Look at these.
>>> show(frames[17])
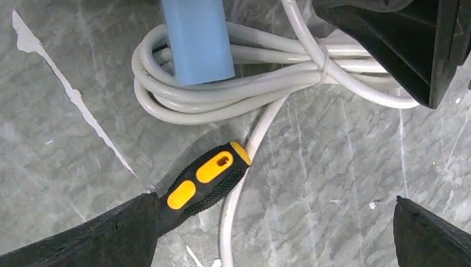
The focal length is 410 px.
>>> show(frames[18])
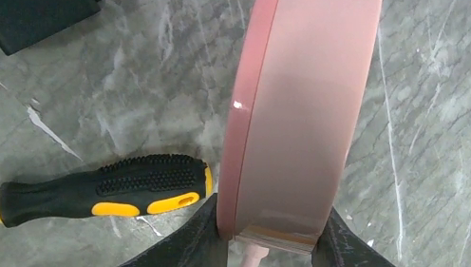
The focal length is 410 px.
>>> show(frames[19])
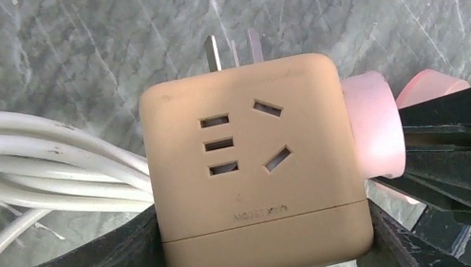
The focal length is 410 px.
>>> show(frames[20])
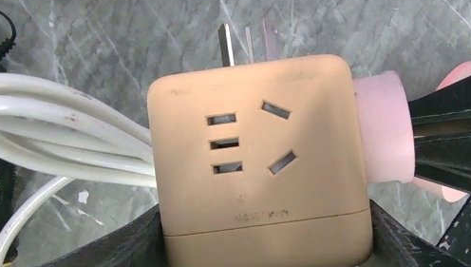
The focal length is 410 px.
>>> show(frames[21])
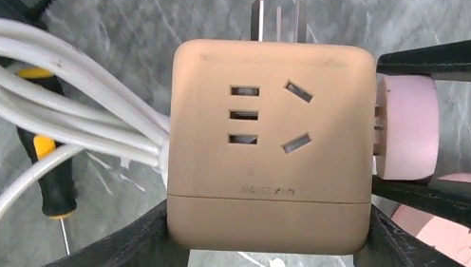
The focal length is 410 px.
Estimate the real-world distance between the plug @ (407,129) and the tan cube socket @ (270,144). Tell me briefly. About 0.041 m apart.
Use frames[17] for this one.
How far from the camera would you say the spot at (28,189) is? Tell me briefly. Roughly 0.233 m.
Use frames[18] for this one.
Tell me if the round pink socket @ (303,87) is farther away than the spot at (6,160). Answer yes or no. No.
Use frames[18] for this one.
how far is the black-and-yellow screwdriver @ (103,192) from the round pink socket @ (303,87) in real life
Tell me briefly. Roughly 0.115 m.
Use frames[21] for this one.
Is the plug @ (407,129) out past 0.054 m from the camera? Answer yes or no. Yes.
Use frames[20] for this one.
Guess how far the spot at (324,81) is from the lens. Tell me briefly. The spot at (324,81) sits about 0.107 m away.
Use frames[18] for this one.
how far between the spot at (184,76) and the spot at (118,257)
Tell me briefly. My estimate is 0.093 m.
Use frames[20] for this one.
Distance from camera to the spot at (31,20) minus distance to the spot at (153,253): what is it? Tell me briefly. Approximately 0.151 m.
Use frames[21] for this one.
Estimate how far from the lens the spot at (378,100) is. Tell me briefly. I'd estimate 0.123 m.
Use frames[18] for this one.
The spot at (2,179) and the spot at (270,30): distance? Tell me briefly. My estimate is 0.145 m.
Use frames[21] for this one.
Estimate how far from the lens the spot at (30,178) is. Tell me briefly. It's roughly 0.247 m from the lens.
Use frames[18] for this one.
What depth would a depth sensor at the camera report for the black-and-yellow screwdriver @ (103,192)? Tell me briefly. 0.173 m.
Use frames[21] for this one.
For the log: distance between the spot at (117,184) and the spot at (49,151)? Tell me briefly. They're about 0.042 m apart.
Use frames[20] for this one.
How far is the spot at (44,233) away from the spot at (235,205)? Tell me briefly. I'd say 0.207 m.
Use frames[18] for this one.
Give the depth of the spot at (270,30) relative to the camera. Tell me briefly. It's 0.086 m away.
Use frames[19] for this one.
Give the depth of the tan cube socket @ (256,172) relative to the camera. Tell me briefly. Approximately 0.106 m.
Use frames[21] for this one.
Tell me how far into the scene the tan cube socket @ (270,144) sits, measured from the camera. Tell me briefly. Around 0.109 m.
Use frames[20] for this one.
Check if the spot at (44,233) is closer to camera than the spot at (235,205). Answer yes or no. No.
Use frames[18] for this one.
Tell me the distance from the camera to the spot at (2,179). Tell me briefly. Roughly 0.181 m.
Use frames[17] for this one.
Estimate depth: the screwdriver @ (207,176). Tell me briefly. It's about 0.225 m away.
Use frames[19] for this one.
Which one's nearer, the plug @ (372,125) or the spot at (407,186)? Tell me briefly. The plug @ (372,125) is nearer.
